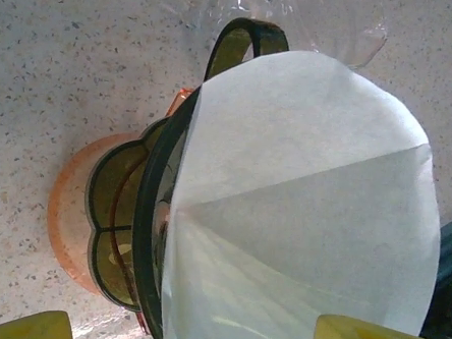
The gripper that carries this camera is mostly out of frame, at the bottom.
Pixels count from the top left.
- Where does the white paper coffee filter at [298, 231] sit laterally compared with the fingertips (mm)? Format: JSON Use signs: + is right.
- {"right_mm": 32}
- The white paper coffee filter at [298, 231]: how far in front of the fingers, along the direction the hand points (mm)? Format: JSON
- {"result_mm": 33}
